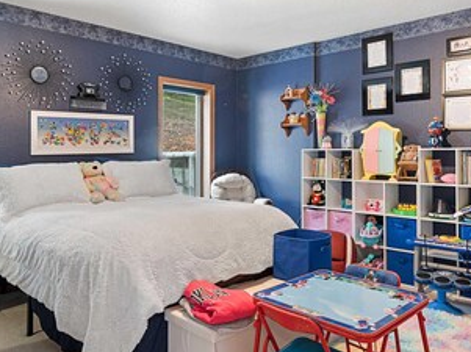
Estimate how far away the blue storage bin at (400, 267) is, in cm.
412.1
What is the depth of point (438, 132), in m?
4.035
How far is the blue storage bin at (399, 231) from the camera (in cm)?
414.1
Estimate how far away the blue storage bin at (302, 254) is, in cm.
247.1
